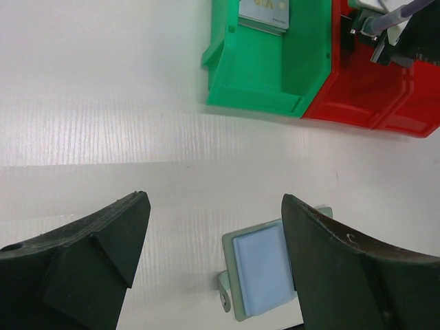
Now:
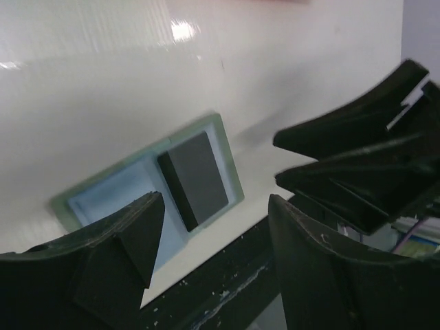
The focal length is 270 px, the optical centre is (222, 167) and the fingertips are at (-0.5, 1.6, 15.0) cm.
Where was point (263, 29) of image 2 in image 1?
[371, 156]
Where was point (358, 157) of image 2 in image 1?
out of view
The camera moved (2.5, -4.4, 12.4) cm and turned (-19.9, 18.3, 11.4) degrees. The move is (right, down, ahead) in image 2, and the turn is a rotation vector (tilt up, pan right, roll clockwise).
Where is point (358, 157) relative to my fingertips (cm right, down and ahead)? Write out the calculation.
Match in image 1: out of view, so can't triangulate
Estimated depth ≈ 17.9 cm
Right of the camera = (x - centre x) * depth / focal length = (358 - 222) * 17.9 / 270 = 9.0 cm
Down from the camera = (y - centre y) * depth / focal length = (157 - 167) * 17.9 / 270 = -0.7 cm
From the fingertips = (right, down, depth) - fingertips = (9.0, -0.7, 17.9) - (-0.5, 1.6, 15.0) = (9.5, -2.3, 2.9) cm
Would closing now pinch that exact spot? no
